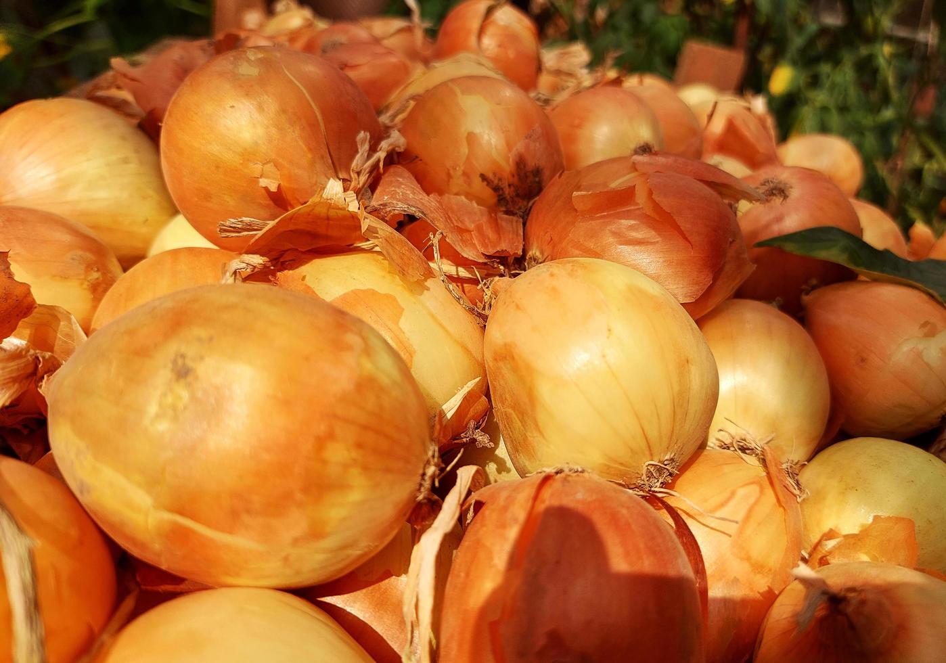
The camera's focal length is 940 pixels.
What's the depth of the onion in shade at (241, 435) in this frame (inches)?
8.7
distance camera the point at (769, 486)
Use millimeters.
292
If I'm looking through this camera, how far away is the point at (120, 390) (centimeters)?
22.6
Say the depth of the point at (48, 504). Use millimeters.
236
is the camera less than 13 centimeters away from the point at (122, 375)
No
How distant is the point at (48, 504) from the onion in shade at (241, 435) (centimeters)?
5.7
